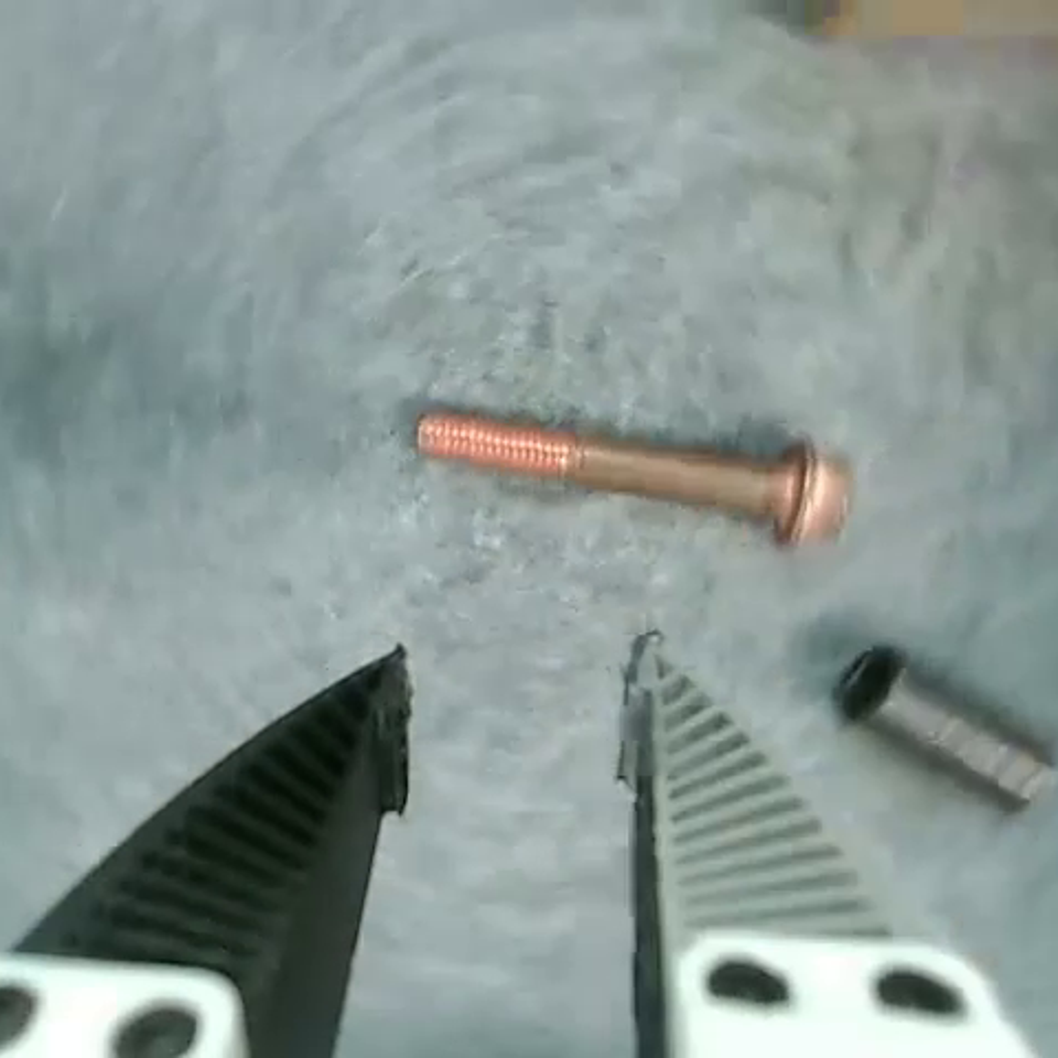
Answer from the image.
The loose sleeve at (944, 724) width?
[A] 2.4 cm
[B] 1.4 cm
B
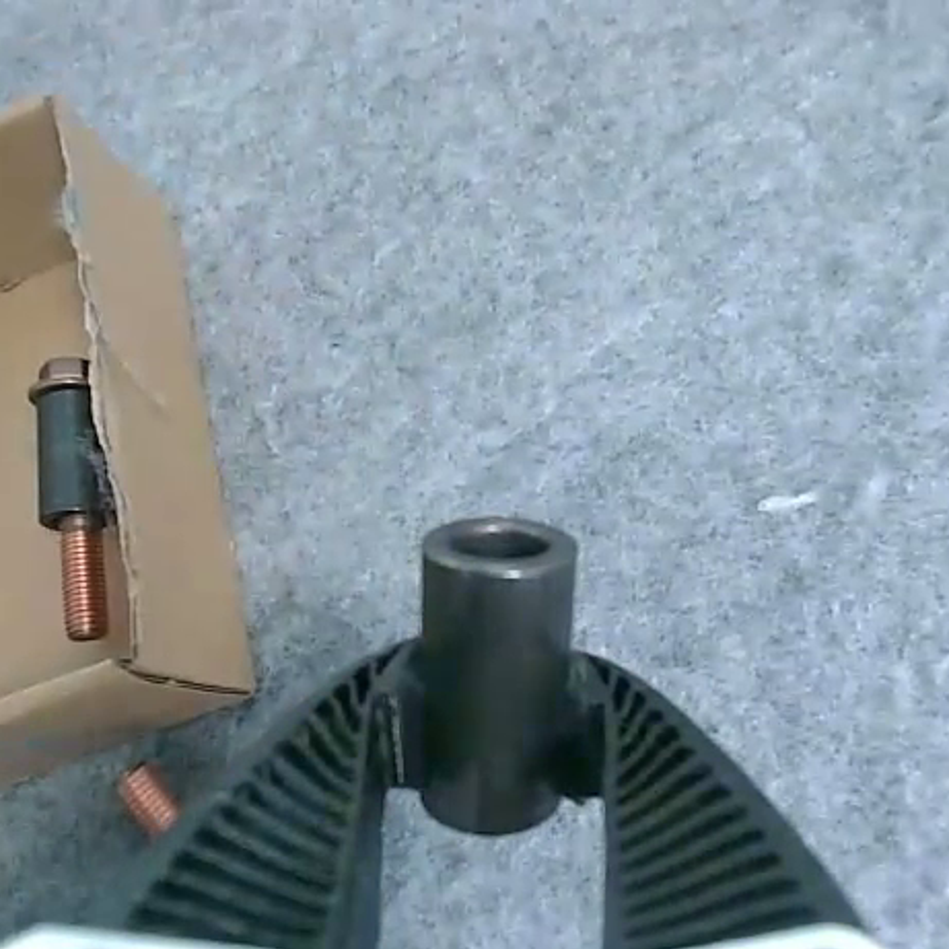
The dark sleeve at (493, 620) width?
1.8 cm
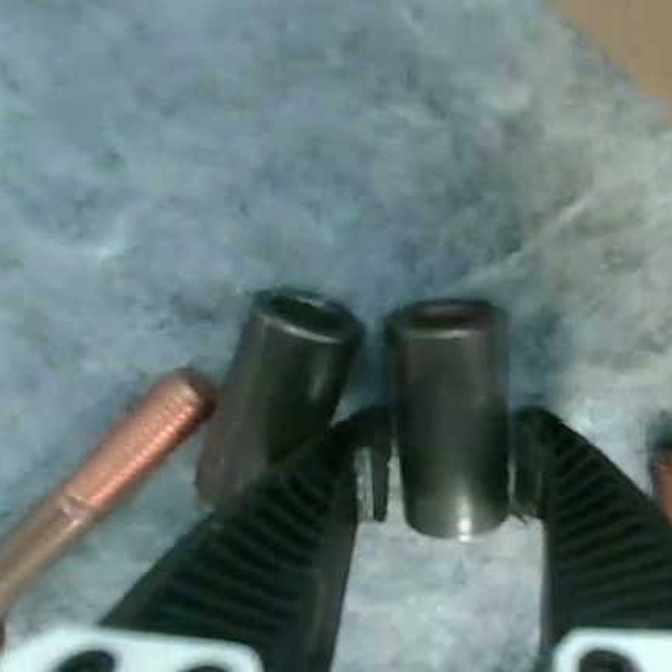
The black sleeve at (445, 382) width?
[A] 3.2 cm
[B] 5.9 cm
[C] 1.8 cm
C
